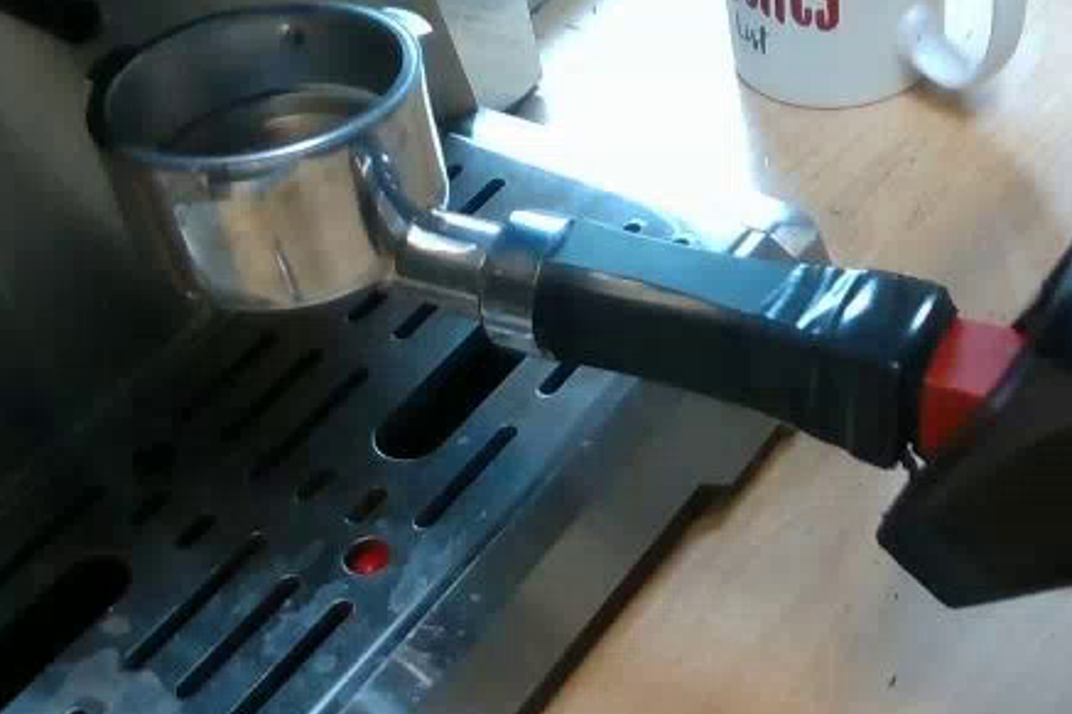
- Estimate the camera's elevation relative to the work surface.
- 31.1 centimeters.
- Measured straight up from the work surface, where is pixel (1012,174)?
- 0.0 centimeters.
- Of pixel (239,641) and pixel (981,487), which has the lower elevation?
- Pixel (239,641).
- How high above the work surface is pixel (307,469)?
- 5.6 centimeters.
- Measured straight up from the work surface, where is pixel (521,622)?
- 4.3 centimeters.
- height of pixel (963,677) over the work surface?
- 0.0 centimeters.
